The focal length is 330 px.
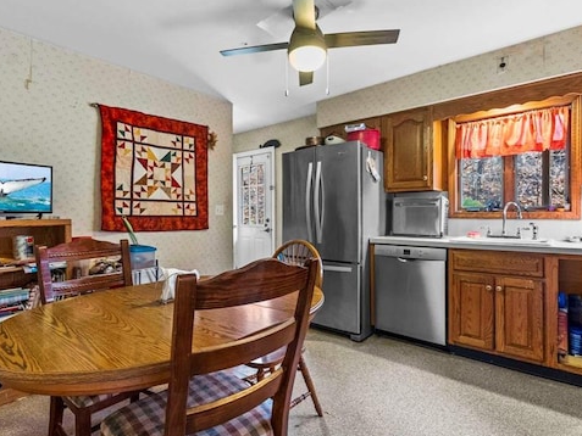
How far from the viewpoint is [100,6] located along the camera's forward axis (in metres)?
2.12

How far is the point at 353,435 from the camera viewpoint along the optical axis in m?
1.73

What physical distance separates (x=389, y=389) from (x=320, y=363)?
0.57 meters

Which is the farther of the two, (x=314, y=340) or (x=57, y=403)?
(x=314, y=340)

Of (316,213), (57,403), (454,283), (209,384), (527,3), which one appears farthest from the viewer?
(316,213)

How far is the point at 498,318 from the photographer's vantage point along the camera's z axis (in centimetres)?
247

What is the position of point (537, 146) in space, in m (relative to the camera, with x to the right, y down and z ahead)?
(2.02, -0.59, 2.77)

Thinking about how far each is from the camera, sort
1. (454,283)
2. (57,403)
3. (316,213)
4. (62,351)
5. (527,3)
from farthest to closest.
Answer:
(316,213), (454,283), (527,3), (57,403), (62,351)

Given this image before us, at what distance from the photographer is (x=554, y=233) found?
2734 millimetres

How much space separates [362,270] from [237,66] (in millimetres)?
2175

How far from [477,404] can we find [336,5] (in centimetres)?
259

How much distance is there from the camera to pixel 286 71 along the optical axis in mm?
3123

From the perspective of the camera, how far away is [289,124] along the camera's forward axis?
4897 mm

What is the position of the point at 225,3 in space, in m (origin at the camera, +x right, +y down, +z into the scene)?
(-0.42, -1.36, 2.10)

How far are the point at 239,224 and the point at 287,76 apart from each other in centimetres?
287

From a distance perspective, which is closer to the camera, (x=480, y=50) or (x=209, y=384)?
(x=209, y=384)

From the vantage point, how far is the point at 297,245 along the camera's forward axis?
2451mm

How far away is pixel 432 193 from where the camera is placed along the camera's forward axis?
327 cm

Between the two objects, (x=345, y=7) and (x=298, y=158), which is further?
(x=298, y=158)

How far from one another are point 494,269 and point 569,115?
55.5 inches

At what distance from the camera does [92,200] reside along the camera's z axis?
282cm

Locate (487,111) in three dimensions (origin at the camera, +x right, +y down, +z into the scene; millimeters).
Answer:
(1755, -956, 3008)

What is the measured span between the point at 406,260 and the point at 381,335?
0.79 m
